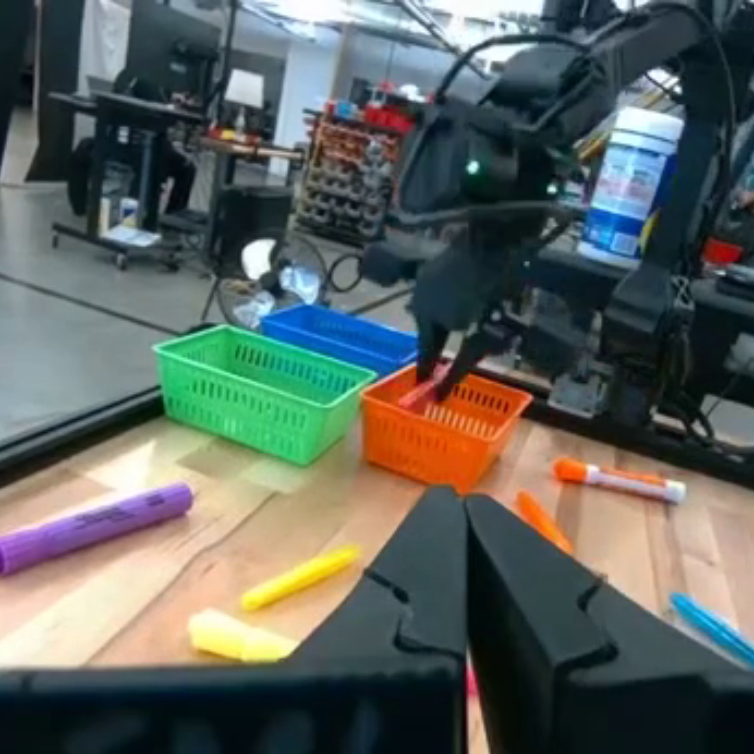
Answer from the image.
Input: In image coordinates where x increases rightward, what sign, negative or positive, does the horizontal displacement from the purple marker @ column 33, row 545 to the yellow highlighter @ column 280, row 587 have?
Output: Positive
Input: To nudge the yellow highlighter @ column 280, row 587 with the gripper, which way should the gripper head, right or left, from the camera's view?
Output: Left
